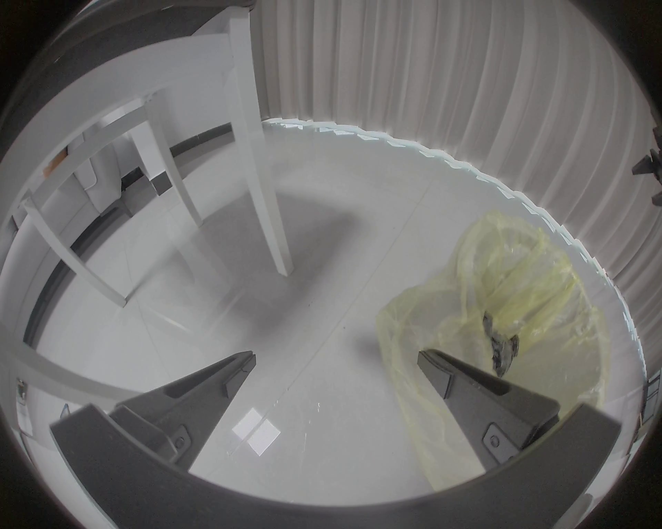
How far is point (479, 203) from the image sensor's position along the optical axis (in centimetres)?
61.8

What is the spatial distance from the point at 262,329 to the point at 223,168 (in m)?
0.857

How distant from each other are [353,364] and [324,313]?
106mm

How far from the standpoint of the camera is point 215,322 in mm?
311

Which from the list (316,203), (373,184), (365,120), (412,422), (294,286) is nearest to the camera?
(412,422)

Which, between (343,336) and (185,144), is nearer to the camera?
(343,336)

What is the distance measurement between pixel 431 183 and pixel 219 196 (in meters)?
0.871

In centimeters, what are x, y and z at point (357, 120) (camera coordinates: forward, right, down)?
(107.9, 18.9, -106.9)

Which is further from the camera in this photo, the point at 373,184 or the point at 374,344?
the point at 373,184

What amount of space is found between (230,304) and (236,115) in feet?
1.076

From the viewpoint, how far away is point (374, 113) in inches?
38.03

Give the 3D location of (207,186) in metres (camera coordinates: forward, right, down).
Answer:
(0.639, -0.538, -0.342)

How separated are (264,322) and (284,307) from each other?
48 mm

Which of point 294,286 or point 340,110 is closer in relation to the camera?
point 294,286

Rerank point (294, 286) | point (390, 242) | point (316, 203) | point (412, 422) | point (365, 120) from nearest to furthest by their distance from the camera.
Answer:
point (412, 422)
point (294, 286)
point (390, 242)
point (316, 203)
point (365, 120)

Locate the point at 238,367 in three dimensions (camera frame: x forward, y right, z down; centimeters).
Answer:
(7.8, -4.8, 5.3)

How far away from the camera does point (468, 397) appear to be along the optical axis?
4.9 cm

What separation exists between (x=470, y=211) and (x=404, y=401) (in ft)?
2.243

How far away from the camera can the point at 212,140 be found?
117.6cm

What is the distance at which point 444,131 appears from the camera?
2.653ft

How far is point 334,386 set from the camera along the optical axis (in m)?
0.253

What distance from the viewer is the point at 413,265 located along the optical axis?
15.91 inches

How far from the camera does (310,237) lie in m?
0.450
